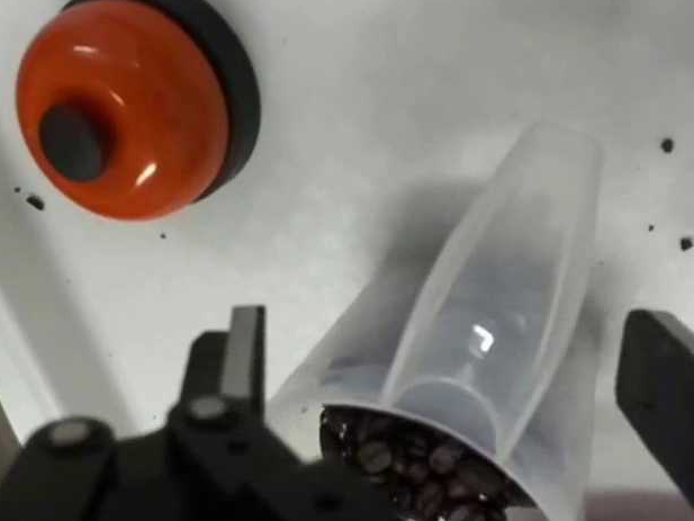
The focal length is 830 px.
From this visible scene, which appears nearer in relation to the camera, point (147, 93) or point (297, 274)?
point (147, 93)

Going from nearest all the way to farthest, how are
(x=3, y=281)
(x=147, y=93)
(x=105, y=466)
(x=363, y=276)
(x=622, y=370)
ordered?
(x=105, y=466), (x=622, y=370), (x=147, y=93), (x=363, y=276), (x=3, y=281)

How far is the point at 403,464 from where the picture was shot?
194 millimetres

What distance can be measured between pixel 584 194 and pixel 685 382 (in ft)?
0.281

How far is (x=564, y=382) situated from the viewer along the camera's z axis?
8.03 inches

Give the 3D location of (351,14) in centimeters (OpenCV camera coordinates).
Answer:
(0.1, -6.5, 21.7)

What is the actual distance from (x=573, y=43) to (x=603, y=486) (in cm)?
14.2

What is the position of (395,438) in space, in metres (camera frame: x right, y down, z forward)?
(0.011, 0.041, 0.192)

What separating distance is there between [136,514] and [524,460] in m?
0.086

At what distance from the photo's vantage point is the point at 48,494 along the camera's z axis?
0.100 m

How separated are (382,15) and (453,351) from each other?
9.1 centimetres

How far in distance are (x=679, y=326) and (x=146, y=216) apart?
0.473 feet

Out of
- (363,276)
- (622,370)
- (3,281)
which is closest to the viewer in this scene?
(622,370)

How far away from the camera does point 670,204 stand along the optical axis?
0.703 ft

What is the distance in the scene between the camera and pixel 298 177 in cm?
24.8

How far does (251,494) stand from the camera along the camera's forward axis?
100 millimetres

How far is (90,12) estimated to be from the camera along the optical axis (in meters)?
0.217

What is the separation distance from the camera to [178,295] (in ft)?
0.955

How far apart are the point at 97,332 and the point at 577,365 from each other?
18.5 cm

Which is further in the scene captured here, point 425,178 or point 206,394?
point 425,178

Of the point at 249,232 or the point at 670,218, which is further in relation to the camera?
the point at 249,232

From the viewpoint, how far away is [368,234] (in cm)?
24.9

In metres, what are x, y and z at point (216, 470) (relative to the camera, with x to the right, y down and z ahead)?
(-0.017, 0.028, 0.109)
